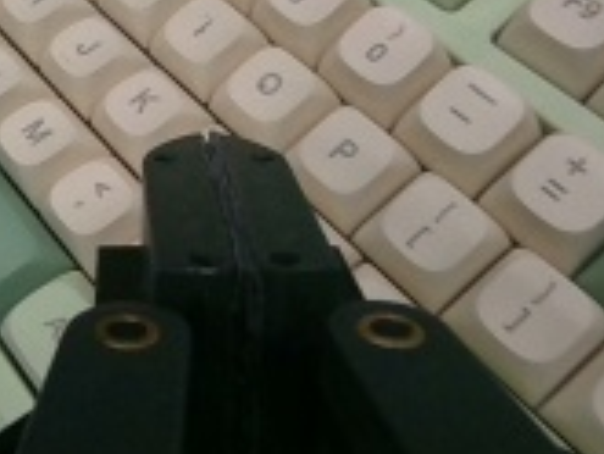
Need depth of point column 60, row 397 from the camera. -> approximately 6.0 cm
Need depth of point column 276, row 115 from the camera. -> approximately 14.3 cm
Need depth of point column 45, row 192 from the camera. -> approximately 13.9 cm
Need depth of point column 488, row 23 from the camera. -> approximately 15.4 cm
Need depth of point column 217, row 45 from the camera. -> approximately 15.0 cm
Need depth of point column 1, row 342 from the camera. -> approximately 13.3 cm
